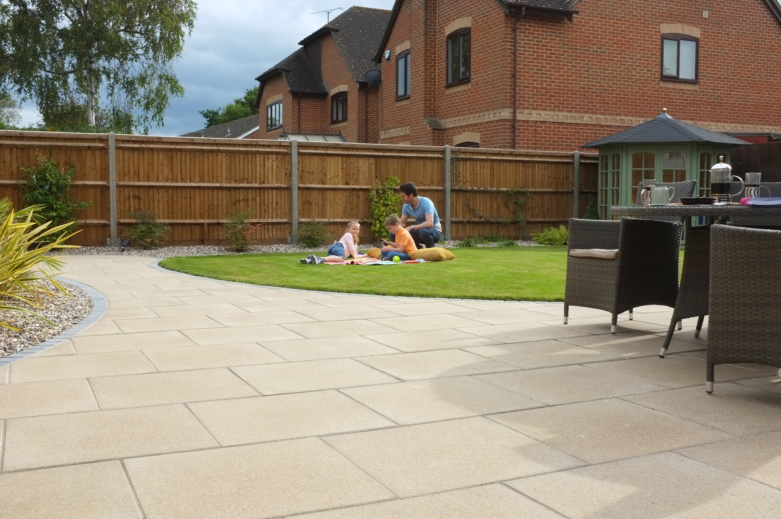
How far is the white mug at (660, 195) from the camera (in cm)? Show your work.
Endpoints: (650, 194), (673, 194)
True span ≈ 16.3 cm
Span in the image = 673 − 650 = 23 px
Focal length ≈ 740 px
Depth = focal length × true span ÷ span in the image = 740 × 16.3 ÷ 23 = 524.4 cm
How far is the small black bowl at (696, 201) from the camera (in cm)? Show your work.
Endpoints: (679, 200), (716, 200)
True span ≈ 25.2 cm
Span in the image = 716 − 679 = 37 px
Depth = focal length × true span ÷ span in the image = 740 × 25.2 ÷ 37 = 504.0 cm
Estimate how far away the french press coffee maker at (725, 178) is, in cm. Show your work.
Endpoints: (723, 154), (723, 202)
True span ≈ 32.9 cm
Span in the image = 202 − 154 = 48 px
Depth = focal length × true span ÷ span in the image = 740 × 32.9 ÷ 48 = 507.2 cm
